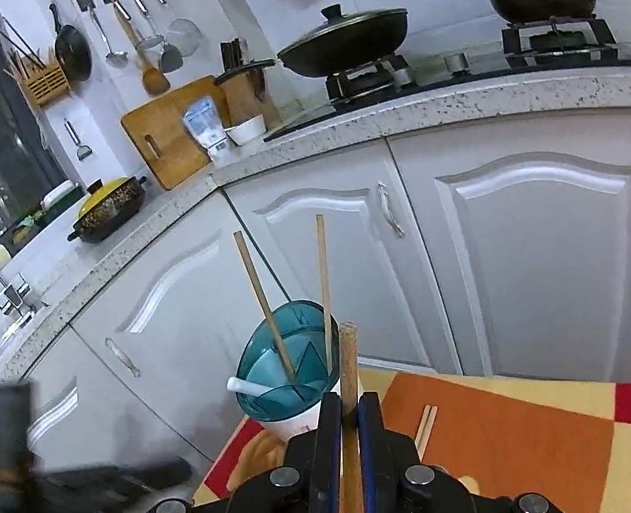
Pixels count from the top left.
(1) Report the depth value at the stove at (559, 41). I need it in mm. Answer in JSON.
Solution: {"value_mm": 471}
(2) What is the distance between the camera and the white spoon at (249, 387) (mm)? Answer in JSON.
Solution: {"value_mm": 332}
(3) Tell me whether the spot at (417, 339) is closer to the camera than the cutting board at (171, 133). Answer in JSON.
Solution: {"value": true}
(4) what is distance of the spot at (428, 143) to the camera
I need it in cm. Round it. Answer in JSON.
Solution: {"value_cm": 52}
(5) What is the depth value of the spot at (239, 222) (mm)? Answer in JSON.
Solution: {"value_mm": 895}
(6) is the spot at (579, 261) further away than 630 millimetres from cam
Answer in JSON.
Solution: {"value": false}
